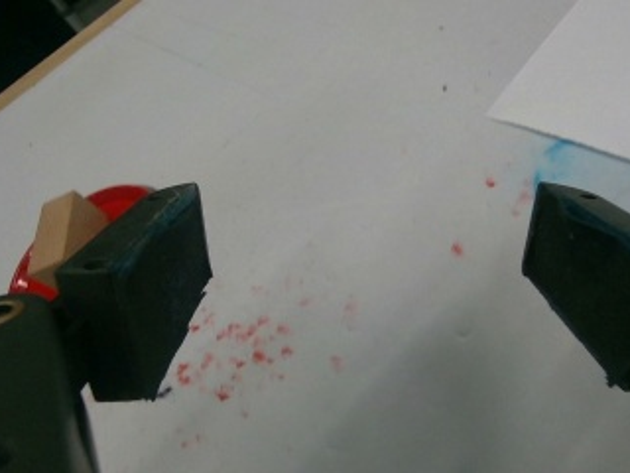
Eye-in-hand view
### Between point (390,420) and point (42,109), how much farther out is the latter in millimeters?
200mm

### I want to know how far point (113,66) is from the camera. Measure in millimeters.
317mm

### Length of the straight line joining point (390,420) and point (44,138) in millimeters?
290mm

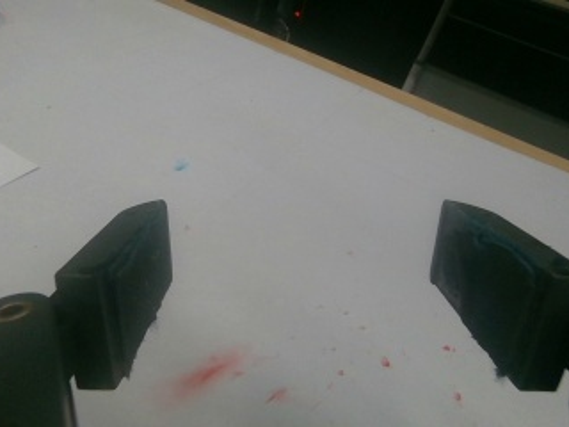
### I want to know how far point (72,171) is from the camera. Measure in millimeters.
240mm

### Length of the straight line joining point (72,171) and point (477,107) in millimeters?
1672mm

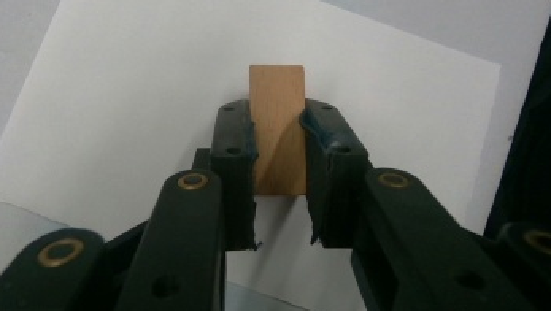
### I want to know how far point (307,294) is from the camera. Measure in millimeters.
111mm

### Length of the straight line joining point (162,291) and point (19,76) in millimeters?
98mm

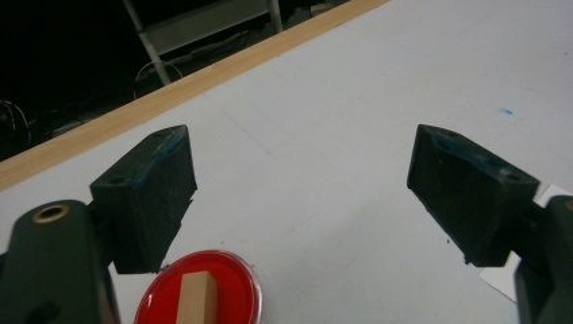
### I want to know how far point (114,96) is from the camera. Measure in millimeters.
1497mm

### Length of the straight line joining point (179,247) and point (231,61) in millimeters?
328mm

